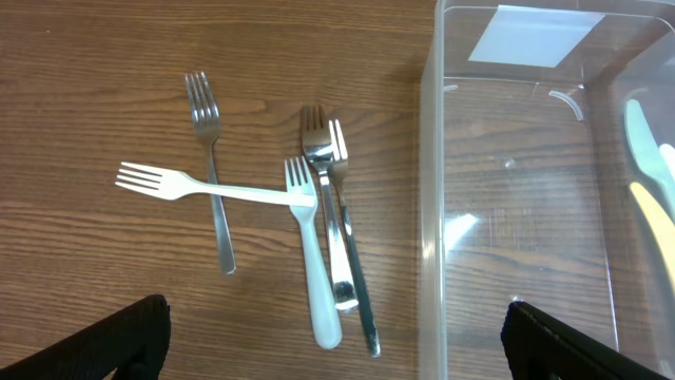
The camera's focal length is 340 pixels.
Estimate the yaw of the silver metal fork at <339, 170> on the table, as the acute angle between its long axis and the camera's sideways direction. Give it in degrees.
Approximately 81°
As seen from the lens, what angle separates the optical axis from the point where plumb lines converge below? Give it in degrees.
Approximately 14°
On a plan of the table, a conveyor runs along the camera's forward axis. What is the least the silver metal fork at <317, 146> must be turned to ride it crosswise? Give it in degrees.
Approximately 78°
